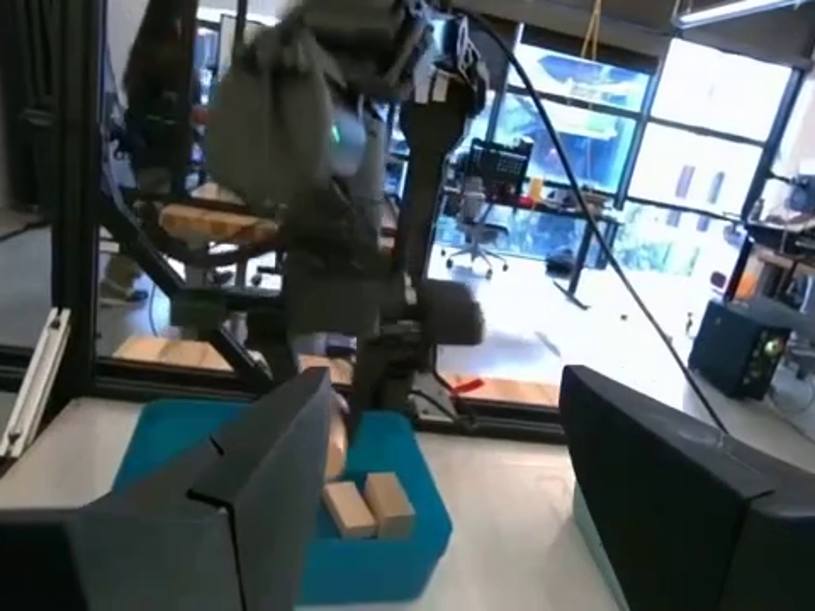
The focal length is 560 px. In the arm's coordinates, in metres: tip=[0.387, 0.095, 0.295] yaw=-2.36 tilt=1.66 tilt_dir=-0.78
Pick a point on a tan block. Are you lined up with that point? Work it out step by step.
Tan block: at (386, 498)
Where the gripper would land if lowered vertically: below the picture
Error right in the picture ≈ 0.015 m
Error up in the picture ≈ 0.332 m
Picture right, in the arm's axes = (cos(yaw), sin(yaw)) = (cos(-2.36), sin(-2.36)) = (-0.710, -0.704)
Picture up, in the arm's axes = (-sin(yaw), cos(yaw)) = (0.704, -0.710)
Move = error right · picture right + error up · picture up = 0.015 · (-0.710, -0.704) + 0.332 · (0.704, -0.710) = (0.223, -0.246) m
Target = tip + move = (0.387, 0.095) + (0.223, -0.246) = (0.610, -0.151) m
Length of the move = √(0.223² + (-0.246)²) = 0.332 m
Lined up (within 0.02 m)? 0.332 ≥ 0.02, so no
